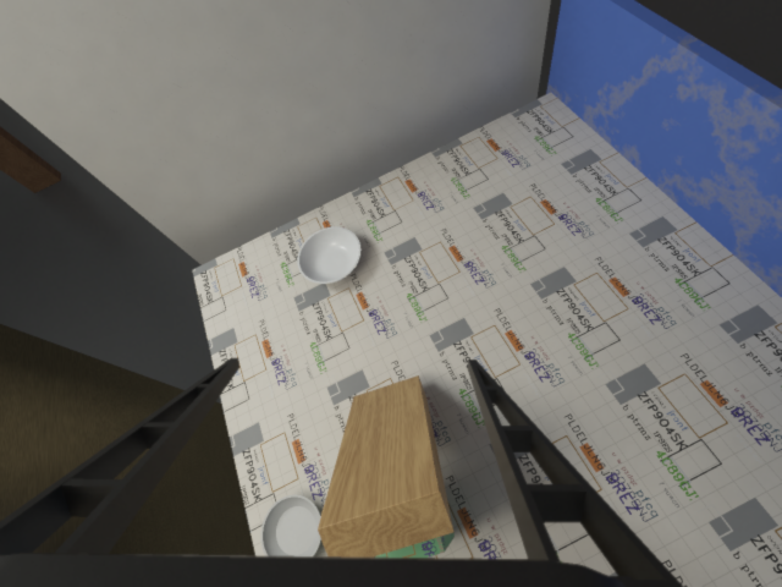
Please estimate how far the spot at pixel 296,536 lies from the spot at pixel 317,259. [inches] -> 15.5 inches
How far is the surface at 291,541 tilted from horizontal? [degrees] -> 0°
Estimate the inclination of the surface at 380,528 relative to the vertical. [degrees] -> 55°
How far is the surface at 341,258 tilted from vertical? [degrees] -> 90°
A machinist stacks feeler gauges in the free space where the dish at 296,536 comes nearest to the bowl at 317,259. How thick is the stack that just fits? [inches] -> 11.4 inches
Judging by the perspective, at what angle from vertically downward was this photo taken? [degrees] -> 29°
